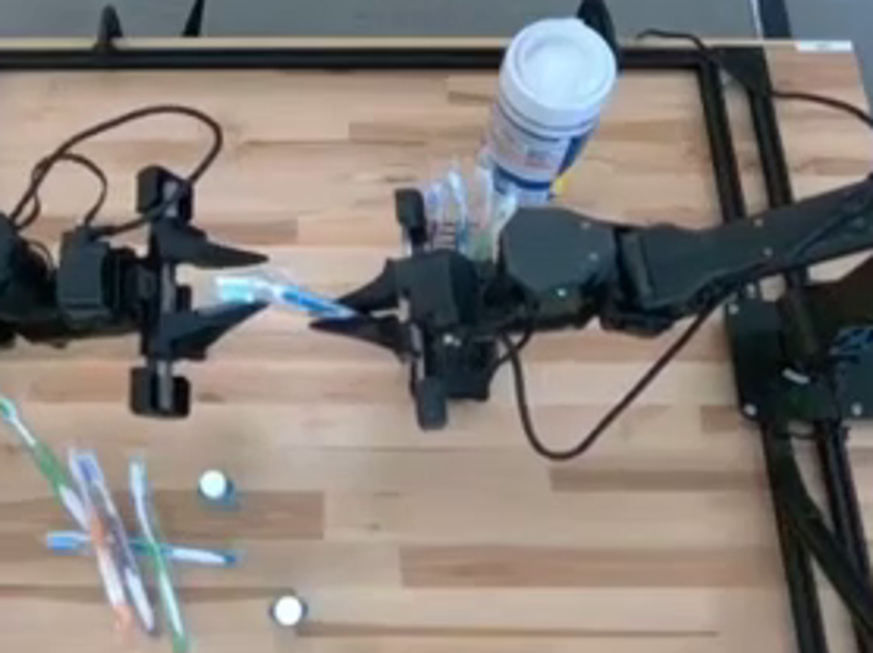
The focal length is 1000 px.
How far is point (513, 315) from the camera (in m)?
0.74
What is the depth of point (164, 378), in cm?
71.8
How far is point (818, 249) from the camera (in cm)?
68.4
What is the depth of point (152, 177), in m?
0.73
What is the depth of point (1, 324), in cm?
78.1
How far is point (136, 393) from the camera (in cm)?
69.4
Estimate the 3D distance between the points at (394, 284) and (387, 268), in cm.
1.4
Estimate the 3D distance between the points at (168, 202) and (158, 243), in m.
0.03
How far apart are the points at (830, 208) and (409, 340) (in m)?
0.31
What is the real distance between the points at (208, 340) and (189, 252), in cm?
6.8
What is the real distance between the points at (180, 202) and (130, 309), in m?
0.10
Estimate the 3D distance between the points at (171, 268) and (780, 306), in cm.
56.9
